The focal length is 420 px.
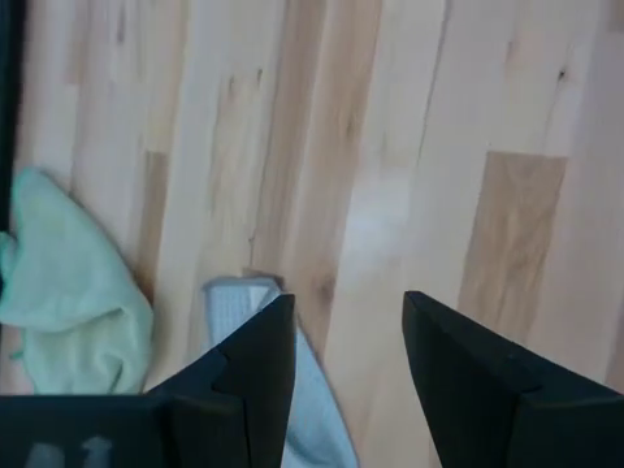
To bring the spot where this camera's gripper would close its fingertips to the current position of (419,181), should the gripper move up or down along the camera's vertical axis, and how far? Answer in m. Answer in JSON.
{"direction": "up", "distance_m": 0.057}

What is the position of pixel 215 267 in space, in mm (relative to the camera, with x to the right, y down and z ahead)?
(-84, 29, 364)

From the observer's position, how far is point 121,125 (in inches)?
15.91

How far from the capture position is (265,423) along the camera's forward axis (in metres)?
0.070

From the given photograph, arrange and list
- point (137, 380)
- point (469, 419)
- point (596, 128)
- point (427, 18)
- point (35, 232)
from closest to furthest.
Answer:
point (469, 419)
point (596, 128)
point (427, 18)
point (137, 380)
point (35, 232)

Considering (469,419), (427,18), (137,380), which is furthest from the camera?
(137,380)

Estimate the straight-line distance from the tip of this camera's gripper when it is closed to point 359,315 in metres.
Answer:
0.209

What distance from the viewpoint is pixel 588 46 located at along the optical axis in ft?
0.823

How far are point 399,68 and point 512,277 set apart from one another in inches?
6.36

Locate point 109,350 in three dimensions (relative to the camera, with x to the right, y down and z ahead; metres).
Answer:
(-0.184, 0.106, 0.377)

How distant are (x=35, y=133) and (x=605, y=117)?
0.521 metres

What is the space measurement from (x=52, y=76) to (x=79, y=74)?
0.137 feet

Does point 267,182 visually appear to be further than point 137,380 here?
No

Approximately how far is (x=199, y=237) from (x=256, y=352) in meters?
0.311

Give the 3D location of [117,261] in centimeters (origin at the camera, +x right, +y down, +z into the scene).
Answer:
(-18.3, 2.6, 39.4)

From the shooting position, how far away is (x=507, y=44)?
0.880 ft

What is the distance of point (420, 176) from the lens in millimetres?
292

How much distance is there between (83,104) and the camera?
16.69 inches

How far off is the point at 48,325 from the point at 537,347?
0.419 metres

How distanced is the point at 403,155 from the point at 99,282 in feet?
0.950

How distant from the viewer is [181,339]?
38.1 centimetres

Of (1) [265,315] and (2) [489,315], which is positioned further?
(2) [489,315]

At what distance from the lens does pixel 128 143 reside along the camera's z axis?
15.79 inches

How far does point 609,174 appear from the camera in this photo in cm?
24.8

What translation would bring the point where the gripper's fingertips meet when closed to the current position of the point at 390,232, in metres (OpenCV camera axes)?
(0.047, -0.022, 0.192)

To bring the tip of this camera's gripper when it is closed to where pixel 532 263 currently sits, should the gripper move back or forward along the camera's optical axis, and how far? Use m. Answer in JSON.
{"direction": "forward", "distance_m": 0.156}

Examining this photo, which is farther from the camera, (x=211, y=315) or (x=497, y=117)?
(x=211, y=315)
